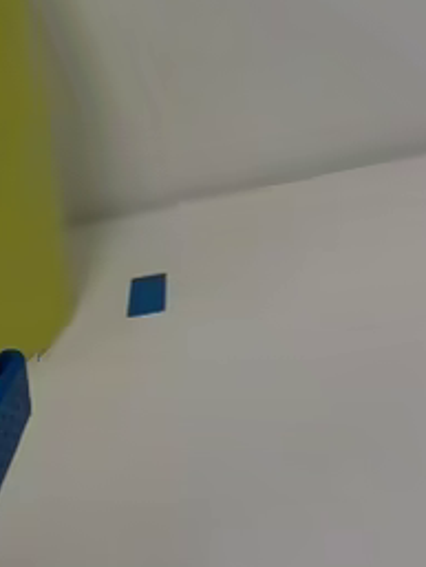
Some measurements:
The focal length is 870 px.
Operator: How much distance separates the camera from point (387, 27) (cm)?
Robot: It's about 50.9 cm away.
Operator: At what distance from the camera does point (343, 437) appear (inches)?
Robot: The depth is 13.3 in.
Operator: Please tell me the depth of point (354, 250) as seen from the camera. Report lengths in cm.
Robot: 45.6 cm from the camera.
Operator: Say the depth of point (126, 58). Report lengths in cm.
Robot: It's roughly 50.6 cm from the lens.
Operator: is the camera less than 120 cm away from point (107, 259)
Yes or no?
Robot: yes
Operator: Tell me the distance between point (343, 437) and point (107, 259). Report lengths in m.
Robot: That's roughly 0.210 m.
